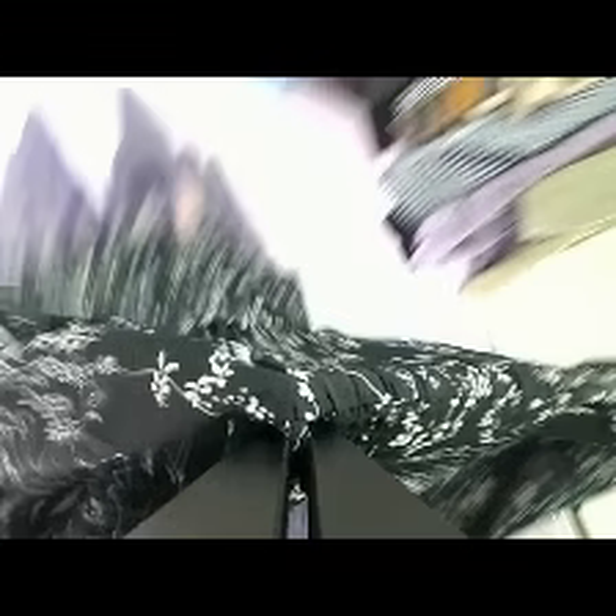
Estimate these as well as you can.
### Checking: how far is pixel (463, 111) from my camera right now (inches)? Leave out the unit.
34.4

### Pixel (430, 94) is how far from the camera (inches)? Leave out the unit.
35.4

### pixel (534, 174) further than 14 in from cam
Yes.

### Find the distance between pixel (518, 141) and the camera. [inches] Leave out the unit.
33.4

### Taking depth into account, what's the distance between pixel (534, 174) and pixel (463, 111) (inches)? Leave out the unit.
4.9

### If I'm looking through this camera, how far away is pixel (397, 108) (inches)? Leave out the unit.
36.6

